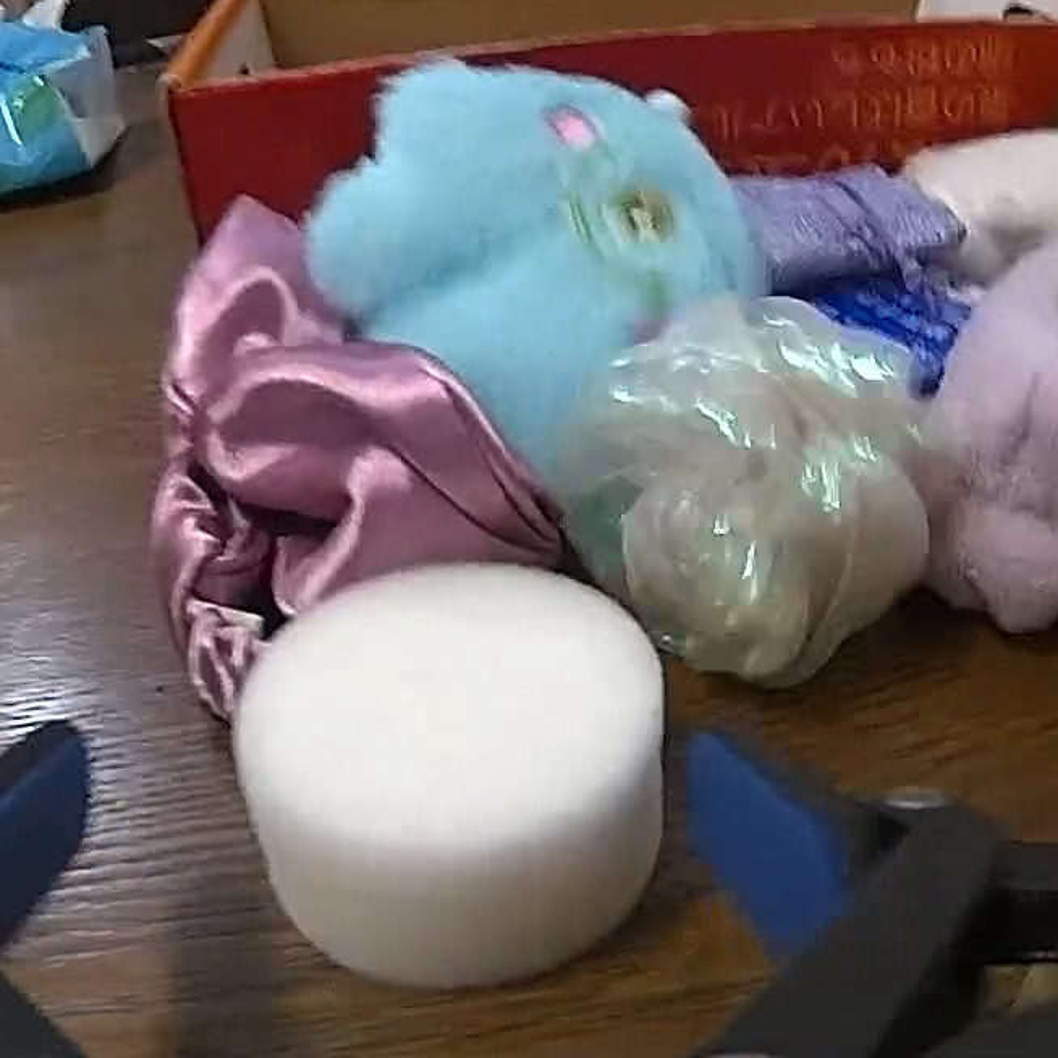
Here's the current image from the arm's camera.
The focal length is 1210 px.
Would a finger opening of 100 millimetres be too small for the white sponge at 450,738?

no

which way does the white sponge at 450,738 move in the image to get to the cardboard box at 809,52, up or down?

up

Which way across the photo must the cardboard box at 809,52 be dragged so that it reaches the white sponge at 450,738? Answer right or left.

left

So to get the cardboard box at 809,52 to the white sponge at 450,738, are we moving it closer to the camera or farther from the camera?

closer

